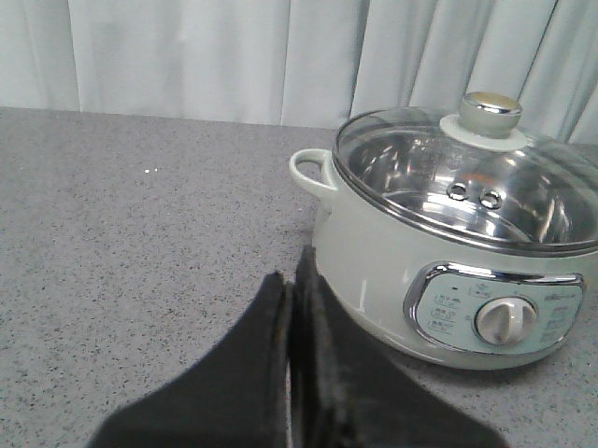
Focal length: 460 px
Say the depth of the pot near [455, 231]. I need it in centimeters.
It's 30.0 centimeters away.

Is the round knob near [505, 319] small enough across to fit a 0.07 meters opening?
yes

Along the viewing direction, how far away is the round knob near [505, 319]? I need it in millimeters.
308 millimeters.

